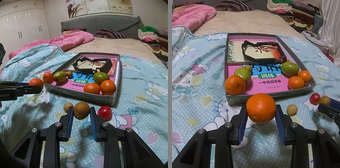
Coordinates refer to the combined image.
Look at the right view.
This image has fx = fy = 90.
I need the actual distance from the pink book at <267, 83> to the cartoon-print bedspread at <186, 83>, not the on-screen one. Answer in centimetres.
20.5 cm.
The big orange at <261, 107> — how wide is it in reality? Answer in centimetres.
3.6 cm.
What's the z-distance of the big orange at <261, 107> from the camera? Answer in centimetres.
10.3 cm.
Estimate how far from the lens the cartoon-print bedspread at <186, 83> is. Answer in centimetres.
17.4 cm.
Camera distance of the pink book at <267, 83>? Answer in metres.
0.231 m.
